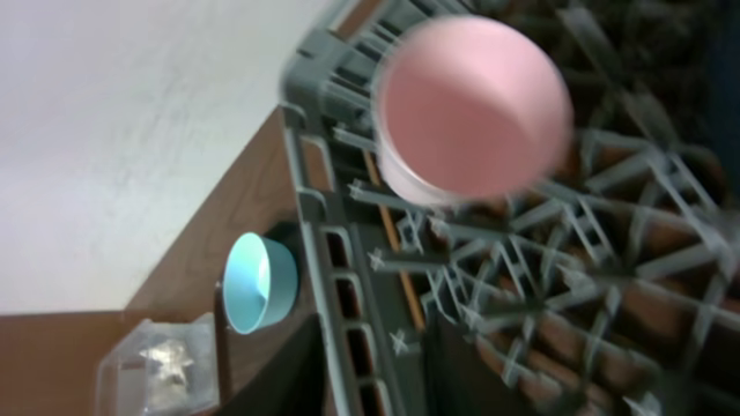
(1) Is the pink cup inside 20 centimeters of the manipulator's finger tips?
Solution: Yes.
